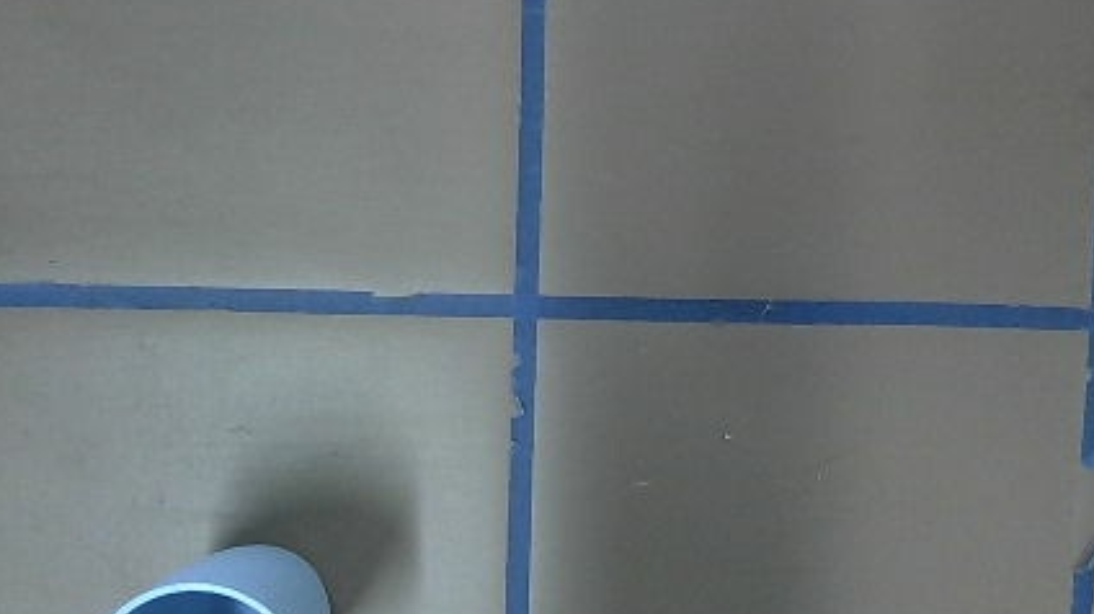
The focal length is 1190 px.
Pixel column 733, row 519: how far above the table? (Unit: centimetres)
Its height is 0.0 cm.
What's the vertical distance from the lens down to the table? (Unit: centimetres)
The camera is at 50.1 cm.
